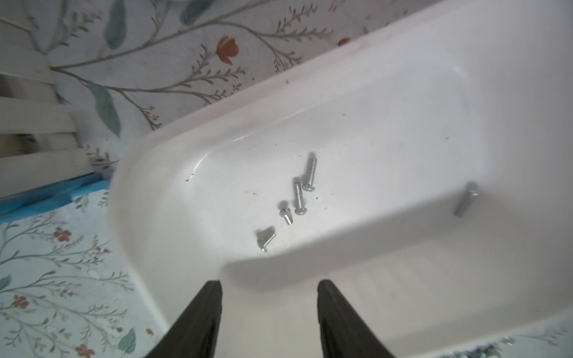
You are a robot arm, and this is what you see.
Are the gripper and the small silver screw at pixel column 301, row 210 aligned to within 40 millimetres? yep
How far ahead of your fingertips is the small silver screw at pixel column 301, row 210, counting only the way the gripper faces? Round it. Around 7 centimetres to go.
